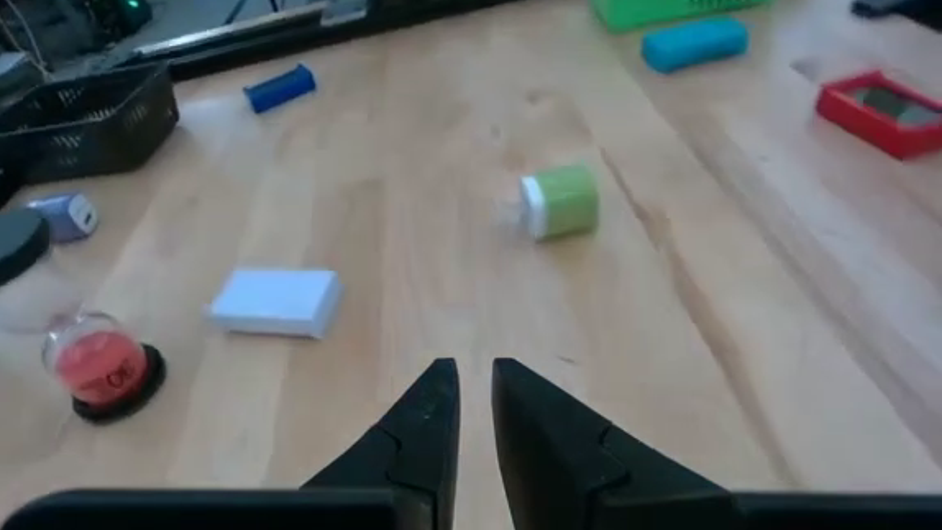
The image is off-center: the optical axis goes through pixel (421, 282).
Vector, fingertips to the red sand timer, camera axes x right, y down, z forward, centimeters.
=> (-15.8, 2.0, 13.4)
